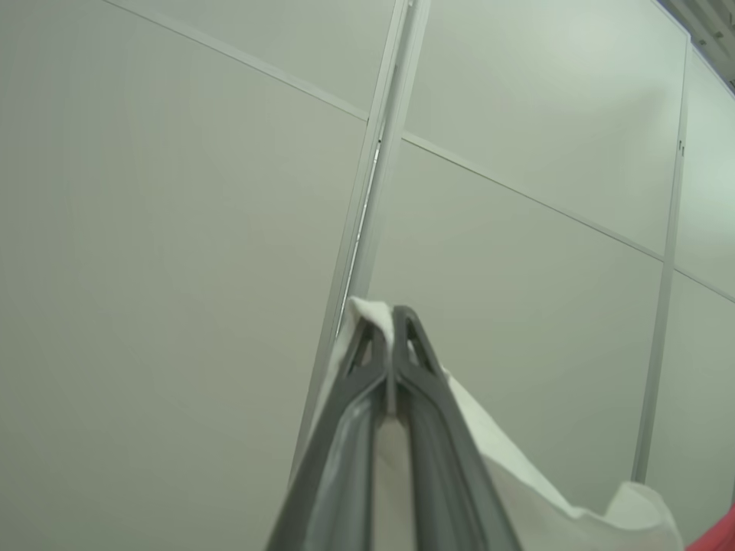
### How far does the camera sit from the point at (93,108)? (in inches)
Roughly 20.9 in.

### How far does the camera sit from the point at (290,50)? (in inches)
Roughly 25.3 in.

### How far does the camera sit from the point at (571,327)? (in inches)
Roughly 36.9 in.

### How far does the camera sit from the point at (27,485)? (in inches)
Roughly 19.1 in.

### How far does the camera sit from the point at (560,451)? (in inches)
Roughly 35.6 in.

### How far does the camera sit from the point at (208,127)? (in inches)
Roughly 23.5 in.

